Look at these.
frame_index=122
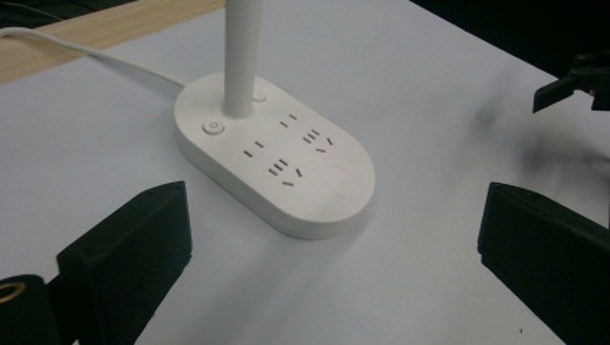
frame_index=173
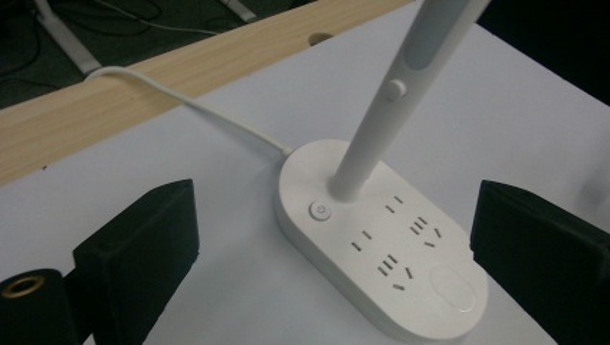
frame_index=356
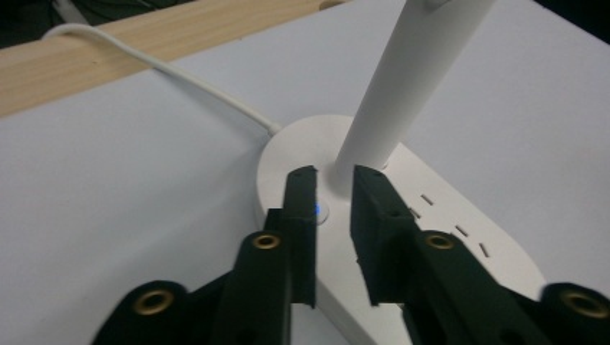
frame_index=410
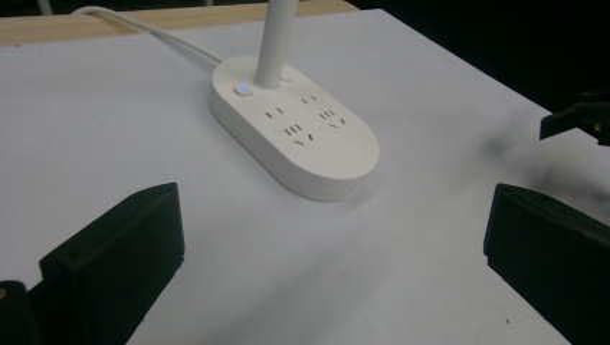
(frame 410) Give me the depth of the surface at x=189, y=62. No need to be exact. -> 0.34 m.
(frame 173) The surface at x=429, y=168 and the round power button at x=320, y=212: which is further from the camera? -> The surface at x=429, y=168.
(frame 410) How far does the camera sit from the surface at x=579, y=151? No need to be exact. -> 0.44 m.
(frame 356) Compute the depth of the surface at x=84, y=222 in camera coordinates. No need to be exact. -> 0.17 m.
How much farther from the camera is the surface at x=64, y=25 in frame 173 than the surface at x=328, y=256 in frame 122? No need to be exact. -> 0.93 m.
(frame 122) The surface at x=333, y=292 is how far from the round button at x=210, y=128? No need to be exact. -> 0.15 m.
